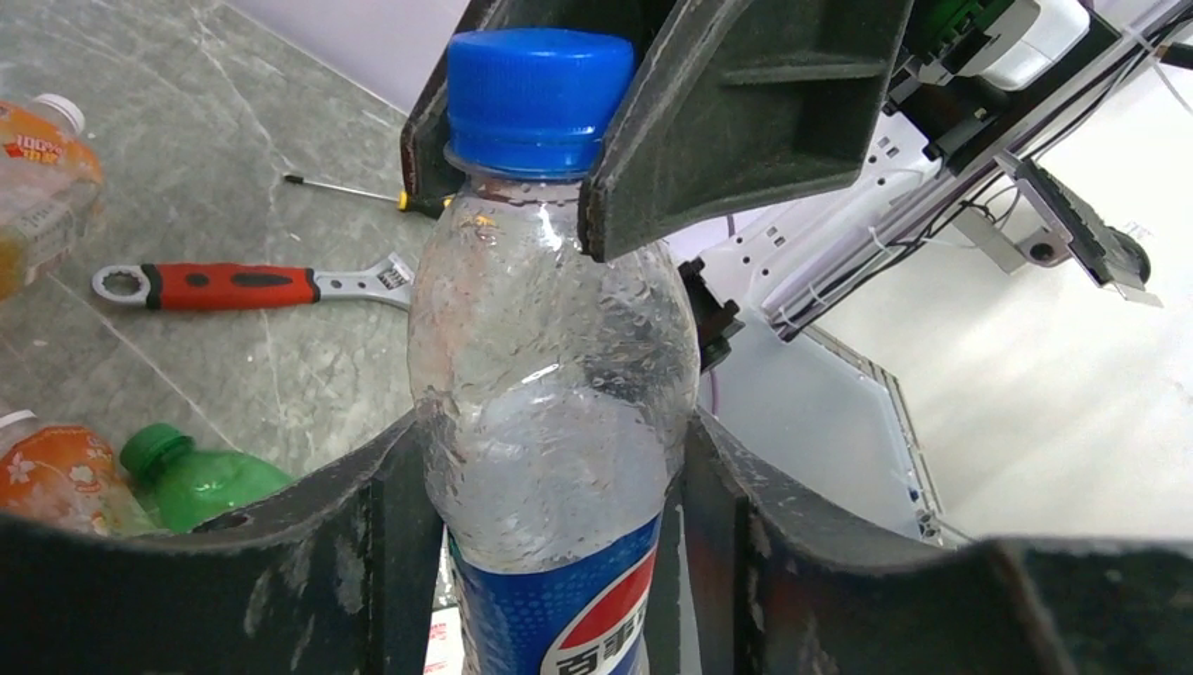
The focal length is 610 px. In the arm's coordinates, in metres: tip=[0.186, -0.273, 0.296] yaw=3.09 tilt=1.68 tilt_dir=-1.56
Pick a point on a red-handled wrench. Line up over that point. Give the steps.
Red-handled wrench: pixel (184, 287)
Going straight down, the gripper lands at: (570, 412)
Offset right in the picture: about -0.162 m
Offset up in the picture: about 0.217 m
Picture right, in the arm's axes = (cos(yaw), sin(yaw)) = (cos(3.09), sin(3.09)) = (-0.999, 0.052)
Picture up, in the arm's axes = (-sin(yaw), cos(yaw)) = (-0.052, -0.999)
Move = offset right * picture right + offset up * picture up = -0.162 * (-0.999, 0.052) + 0.217 * (-0.052, -0.999) = (0.151, -0.225) m
Target = tip + move = (0.186, -0.273) + (0.151, -0.225) = (0.337, -0.498) m
Distance to move = sqrt(0.151^2 + (-0.225)^2) = 0.271 m
Lined up to begin with (within 0.02 m)? 0.271 >= 0.02, so no
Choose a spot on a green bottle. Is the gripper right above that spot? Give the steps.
Green bottle: pixel (196, 481)
Going straight down, the gripper lands at: (570, 412)
Offset right in the picture: about -0.094 m
Offset up in the picture: about 0.075 m, ignoring height (the point only appears below the landing spot because of the viewpoint)
Picture right, in the arm's axes = (cos(yaw), sin(yaw)) = (cos(3.09), sin(3.09)) = (-0.999, 0.052)
Picture up, in the arm's axes = (-sin(yaw), cos(yaw)) = (-0.052, -0.999)
Move = offset right * picture right + offset up * picture up = -0.094 * (-0.999, 0.052) + 0.075 * (-0.052, -0.999) = (0.090, -0.080) m
Target = tip + move = (0.186, -0.273) + (0.090, -0.080) = (0.276, -0.353) m
Distance to move = sqrt(0.090^2 + (-0.080)^2) = 0.120 m
Lined up (within 0.02 m)? 0.120 >= 0.02, so no
